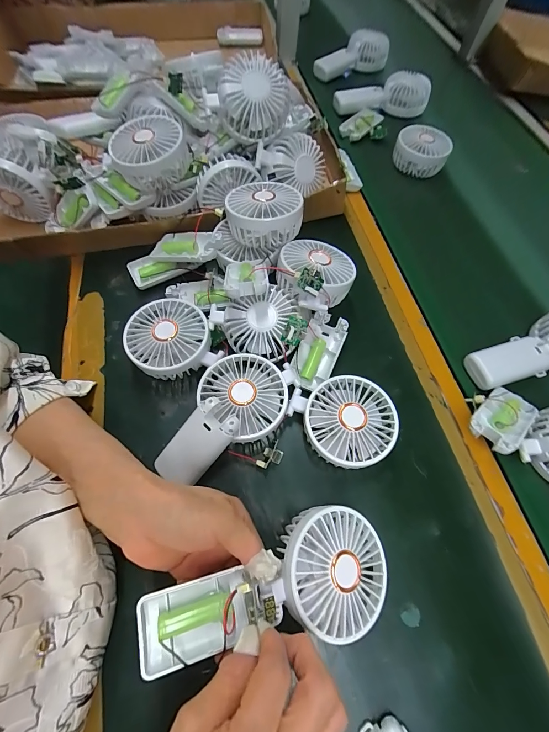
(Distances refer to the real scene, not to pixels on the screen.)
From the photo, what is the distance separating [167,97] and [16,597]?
1.739ft

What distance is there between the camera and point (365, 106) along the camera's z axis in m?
0.615

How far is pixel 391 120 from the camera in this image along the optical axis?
61.1cm

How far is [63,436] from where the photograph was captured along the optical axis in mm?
251

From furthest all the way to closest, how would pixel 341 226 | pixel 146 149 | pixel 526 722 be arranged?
pixel 341 226 > pixel 146 149 > pixel 526 722

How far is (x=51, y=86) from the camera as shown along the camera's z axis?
512 mm

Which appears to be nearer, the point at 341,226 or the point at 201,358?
the point at 201,358

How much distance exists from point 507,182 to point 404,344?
511mm

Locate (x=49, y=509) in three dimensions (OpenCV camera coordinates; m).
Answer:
(-0.149, 0.095, 0.209)

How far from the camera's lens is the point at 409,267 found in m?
0.763

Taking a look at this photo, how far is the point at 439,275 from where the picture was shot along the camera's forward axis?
0.758m

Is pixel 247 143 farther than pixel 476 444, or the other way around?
pixel 247 143

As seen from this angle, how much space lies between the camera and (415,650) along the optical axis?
0.846 ft

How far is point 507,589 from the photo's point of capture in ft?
0.891

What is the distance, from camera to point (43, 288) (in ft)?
3.337

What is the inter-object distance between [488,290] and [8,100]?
1.016 metres

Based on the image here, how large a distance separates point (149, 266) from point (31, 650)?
366 millimetres

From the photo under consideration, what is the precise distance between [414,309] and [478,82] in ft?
2.567

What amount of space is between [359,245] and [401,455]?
0.295 m

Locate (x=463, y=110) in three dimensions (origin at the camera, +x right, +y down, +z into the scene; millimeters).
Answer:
(434, -587, 726)

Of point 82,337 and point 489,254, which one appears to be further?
point 489,254

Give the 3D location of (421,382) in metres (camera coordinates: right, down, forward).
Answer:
(0.169, 0.019, 0.362)

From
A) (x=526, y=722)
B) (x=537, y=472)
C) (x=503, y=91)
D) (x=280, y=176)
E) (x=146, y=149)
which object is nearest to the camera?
(x=526, y=722)
